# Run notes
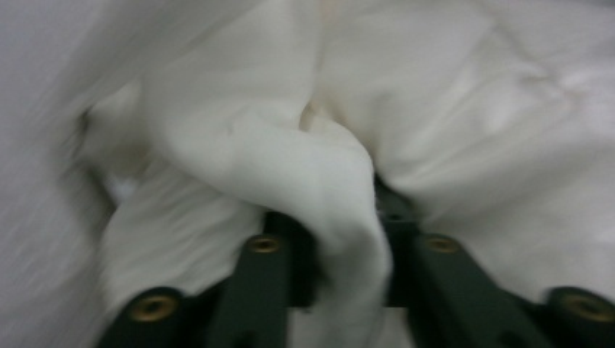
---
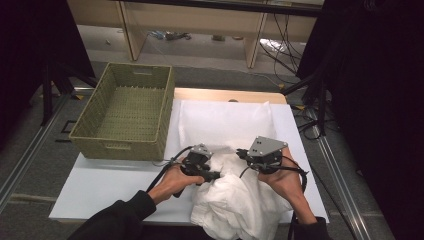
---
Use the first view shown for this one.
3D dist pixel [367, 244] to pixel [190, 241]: 52 millimetres.
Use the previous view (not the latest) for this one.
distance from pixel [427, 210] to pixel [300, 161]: 49 millimetres.
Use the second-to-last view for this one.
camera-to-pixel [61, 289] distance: 93 millimetres.
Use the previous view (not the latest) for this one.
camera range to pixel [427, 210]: 106 millimetres.
